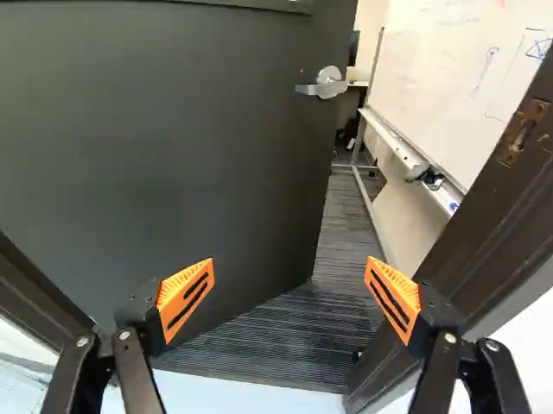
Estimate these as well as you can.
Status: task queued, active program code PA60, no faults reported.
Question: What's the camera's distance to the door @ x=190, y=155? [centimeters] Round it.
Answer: ~51 centimeters

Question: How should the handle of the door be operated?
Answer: Grip it and turn it gently.

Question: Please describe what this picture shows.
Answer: The picture shows a dark door standing open onto a room with a striped floor and a whiteboard, with two orange-tipped gripper fingers in the foreground.

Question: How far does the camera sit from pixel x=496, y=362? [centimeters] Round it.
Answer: ~9 centimeters

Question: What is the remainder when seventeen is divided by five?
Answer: The remainder is two.

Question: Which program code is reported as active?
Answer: Program code PA60.

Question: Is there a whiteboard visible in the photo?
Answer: Yes, there is.

